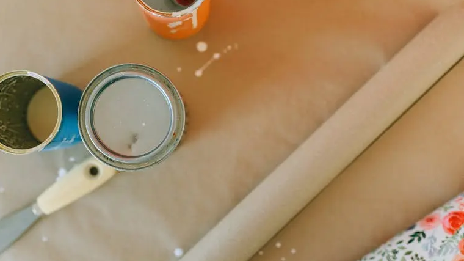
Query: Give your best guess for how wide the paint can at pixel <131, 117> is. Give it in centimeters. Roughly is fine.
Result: 11 centimeters.
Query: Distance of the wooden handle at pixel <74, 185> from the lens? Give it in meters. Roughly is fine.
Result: 0.68 meters.
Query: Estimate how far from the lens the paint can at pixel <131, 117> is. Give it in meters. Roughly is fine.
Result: 0.65 meters.
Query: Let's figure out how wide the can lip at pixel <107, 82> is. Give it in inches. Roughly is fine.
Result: 4 inches.
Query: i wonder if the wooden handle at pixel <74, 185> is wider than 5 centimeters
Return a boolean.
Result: False
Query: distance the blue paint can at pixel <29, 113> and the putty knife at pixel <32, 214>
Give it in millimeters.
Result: 108 millimeters.
